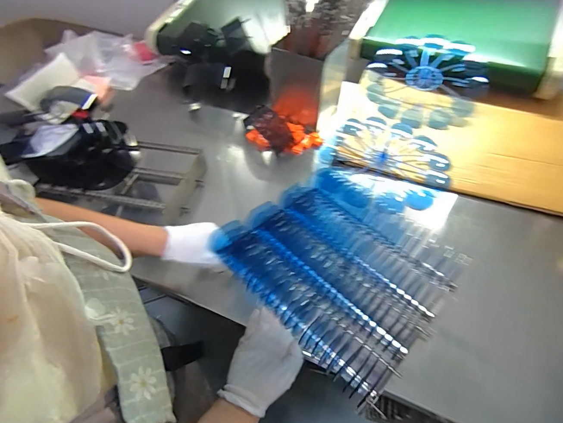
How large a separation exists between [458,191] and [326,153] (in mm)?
321

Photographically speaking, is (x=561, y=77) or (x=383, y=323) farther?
(x=561, y=77)

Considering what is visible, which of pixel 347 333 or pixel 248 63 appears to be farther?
pixel 248 63

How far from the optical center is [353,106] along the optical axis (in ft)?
3.020

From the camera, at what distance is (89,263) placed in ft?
0.900

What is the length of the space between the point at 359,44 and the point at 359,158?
47.2cm

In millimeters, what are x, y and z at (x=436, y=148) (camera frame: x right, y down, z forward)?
(412, -168, 816)

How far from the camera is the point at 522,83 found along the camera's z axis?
2.831 ft

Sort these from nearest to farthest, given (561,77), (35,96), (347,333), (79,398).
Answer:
(79,398), (347,333), (561,77), (35,96)

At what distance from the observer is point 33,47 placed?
171.7 centimetres

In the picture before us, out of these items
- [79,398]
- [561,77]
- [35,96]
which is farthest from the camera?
[35,96]

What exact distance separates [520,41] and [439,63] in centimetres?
23.2

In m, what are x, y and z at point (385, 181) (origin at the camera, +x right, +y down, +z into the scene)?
(0.247, -0.071, 0.732)

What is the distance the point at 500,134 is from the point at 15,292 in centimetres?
100.7

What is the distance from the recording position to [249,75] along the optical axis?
910mm

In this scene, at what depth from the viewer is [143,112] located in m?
0.962

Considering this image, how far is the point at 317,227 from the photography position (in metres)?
0.539

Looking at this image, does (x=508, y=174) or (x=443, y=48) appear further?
(x=443, y=48)

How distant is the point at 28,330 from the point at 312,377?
1104 millimetres

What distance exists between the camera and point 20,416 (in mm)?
179

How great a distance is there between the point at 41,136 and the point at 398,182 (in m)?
0.949

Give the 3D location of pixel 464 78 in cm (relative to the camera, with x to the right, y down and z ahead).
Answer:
(51.8, -37.4, 86.9)

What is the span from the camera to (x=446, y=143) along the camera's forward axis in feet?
2.673
